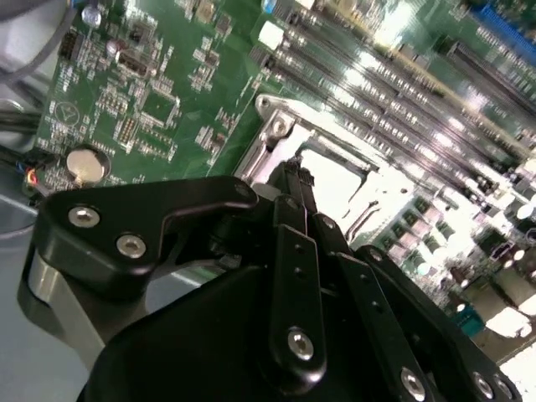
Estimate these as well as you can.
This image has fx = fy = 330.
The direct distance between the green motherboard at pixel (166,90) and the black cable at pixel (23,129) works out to 0.089 metres.
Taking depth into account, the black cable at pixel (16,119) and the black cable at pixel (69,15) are 0.088 metres apart.
